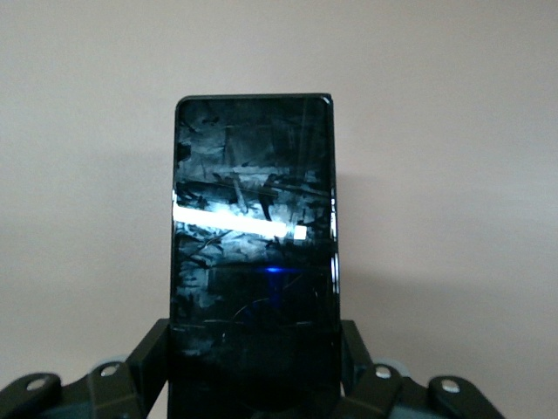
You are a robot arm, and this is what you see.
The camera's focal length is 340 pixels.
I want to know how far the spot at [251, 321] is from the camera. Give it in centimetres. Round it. 14 cm
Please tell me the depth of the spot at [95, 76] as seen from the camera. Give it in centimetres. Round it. 27 cm
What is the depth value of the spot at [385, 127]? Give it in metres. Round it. 0.26 m
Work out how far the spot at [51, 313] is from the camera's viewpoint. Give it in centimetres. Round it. 27 cm
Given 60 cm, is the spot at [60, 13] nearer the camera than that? Yes
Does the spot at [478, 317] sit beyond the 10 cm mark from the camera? Yes
